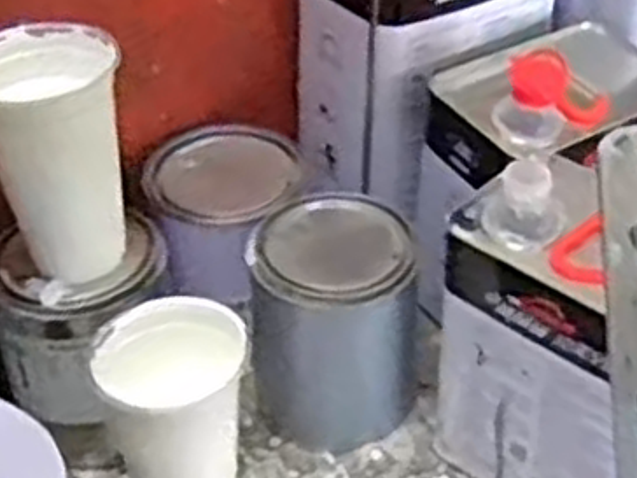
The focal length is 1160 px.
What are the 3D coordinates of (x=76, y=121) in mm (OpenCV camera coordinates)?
(-130, -65, 655)

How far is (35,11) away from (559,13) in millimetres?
380

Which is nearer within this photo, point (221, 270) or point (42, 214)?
point (42, 214)

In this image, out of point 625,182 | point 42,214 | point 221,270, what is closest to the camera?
point 625,182

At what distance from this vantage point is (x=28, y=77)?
0.648 metres

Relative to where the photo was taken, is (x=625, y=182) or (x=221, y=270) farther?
(x=221, y=270)

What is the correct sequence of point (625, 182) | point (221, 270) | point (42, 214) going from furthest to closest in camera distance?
point (221, 270) > point (42, 214) > point (625, 182)

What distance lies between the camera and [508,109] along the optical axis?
2.411 ft

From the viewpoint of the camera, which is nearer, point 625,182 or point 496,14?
point 625,182

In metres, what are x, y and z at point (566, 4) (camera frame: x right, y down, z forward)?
(0.187, -0.178, 0.855)

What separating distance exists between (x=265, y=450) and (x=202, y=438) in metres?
0.093

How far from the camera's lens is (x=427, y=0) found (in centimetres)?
75.8

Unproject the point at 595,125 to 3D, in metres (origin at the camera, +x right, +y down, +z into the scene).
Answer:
(0.185, -0.076, 0.756)

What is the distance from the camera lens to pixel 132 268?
2.359ft

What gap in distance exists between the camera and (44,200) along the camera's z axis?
2.189 feet

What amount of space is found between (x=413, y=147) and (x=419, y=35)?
3.20 inches

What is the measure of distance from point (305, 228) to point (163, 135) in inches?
5.74

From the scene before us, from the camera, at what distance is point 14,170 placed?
651 millimetres

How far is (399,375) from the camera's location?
2.536 feet

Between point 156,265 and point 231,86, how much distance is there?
0.551 feet

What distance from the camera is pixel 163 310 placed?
0.671 metres

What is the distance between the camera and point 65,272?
69.4cm

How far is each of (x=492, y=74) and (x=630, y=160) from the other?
0.506 meters
